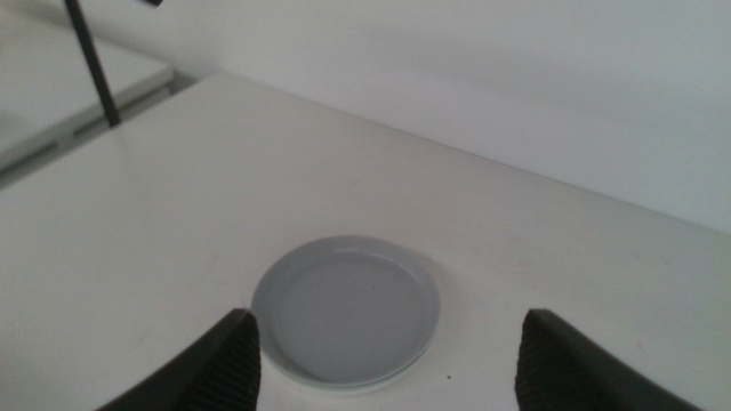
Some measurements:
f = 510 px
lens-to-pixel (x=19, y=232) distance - 635mm.
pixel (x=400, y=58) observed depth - 719mm.
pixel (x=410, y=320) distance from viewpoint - 512mm.
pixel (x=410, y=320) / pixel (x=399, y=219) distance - 154mm.
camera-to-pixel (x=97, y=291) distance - 558mm.
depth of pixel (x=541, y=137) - 666mm.
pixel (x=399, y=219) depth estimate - 631mm.
